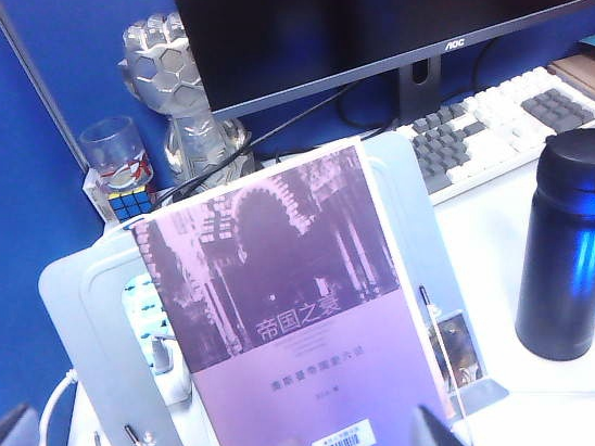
The side of the gripper that the purple book at column 292, row 322 is on is the right.
From the viewpoint of this photo, the purple book at column 292, row 322 is 0.31 meters away.
